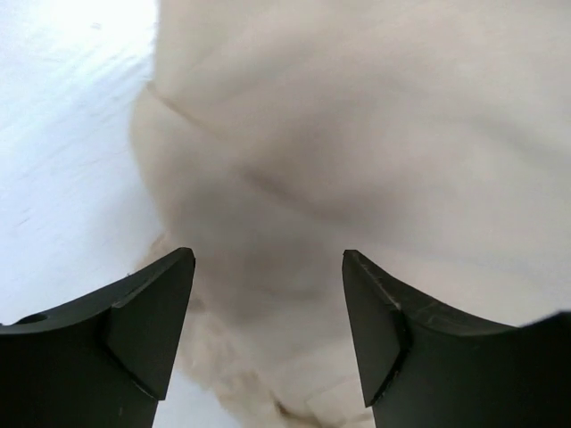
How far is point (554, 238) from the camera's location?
0.232 m

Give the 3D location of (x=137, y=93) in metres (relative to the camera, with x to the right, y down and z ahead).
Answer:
(-0.065, -0.057, 0.161)

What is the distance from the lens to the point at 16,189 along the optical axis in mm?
171

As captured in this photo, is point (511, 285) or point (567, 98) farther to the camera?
point (511, 285)

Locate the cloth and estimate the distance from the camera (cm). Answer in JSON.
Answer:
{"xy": [357, 135], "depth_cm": 18.4}

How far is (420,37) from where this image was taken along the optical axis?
0.556 ft

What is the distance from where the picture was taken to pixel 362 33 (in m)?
0.165

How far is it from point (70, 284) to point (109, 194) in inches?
2.45

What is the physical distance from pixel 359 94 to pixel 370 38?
0.083 ft

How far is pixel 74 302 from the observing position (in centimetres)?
9.0

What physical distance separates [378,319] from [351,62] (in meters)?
0.126

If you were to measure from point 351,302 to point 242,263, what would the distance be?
8.8 cm

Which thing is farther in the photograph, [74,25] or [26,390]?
[74,25]

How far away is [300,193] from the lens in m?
0.193

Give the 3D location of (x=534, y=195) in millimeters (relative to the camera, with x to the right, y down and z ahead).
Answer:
(161, -14, 218)

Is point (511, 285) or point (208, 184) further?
point (511, 285)

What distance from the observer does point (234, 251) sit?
204 mm

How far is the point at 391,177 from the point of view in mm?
197
